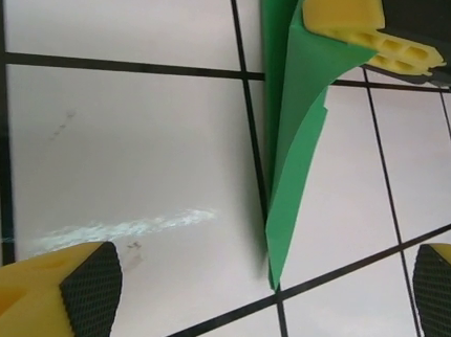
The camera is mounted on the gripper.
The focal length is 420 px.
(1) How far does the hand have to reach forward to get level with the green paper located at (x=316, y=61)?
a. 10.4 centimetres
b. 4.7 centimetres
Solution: a.
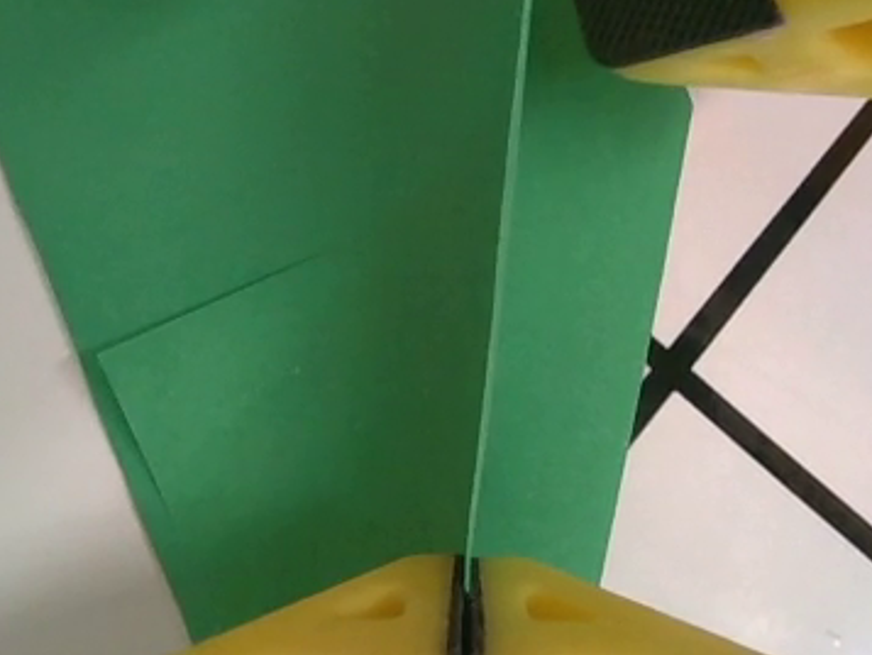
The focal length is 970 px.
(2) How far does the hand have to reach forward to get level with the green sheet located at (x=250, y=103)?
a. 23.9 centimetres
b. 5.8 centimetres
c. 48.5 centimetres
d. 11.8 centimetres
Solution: b.
